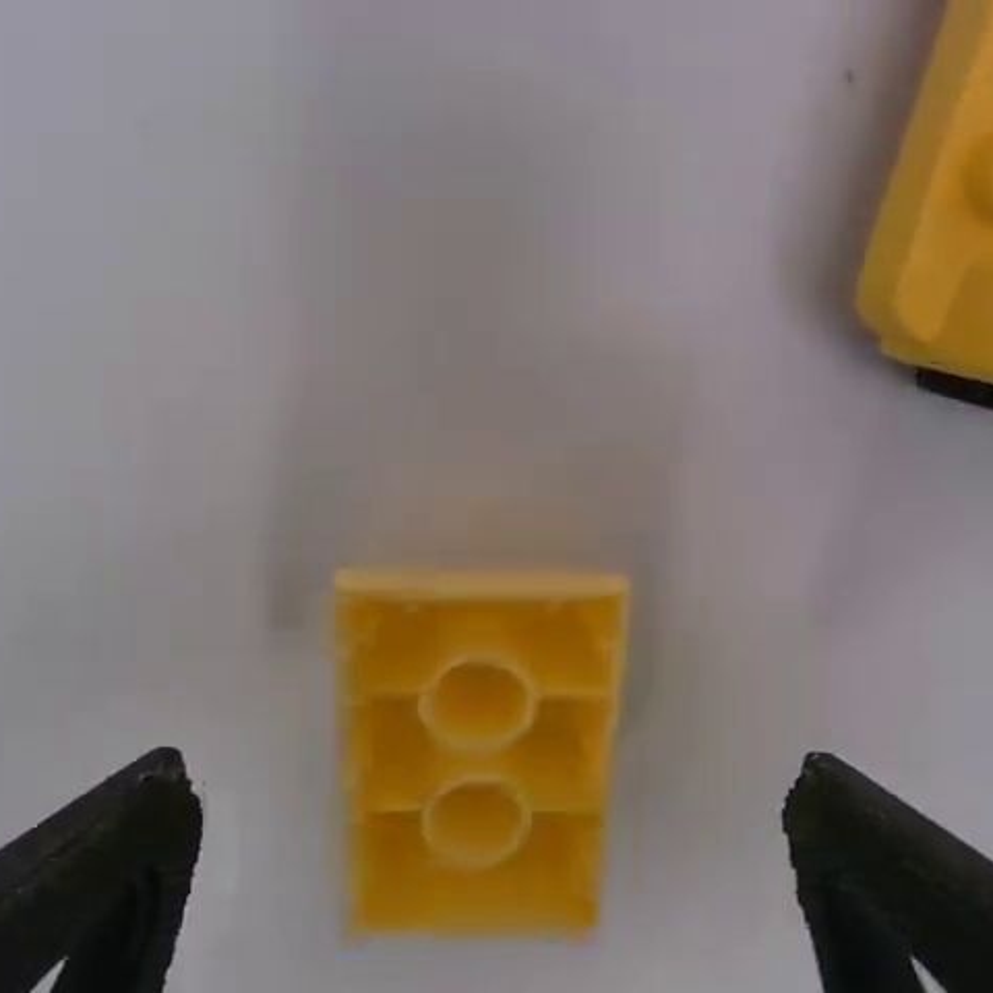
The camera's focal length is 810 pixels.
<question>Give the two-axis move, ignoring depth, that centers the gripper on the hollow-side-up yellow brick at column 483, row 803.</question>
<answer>1 millimeter to the left, 2 millimeters down</answer>
